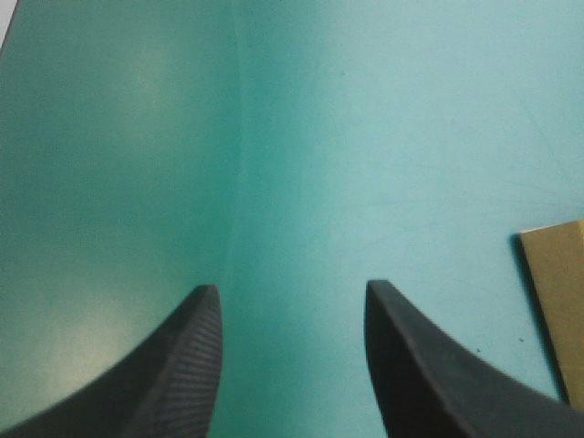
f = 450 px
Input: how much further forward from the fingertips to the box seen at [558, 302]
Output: 139 mm.
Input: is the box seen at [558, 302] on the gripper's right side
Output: Yep.
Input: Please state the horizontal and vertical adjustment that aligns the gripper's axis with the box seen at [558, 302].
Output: Right 167 mm and down 90 mm.
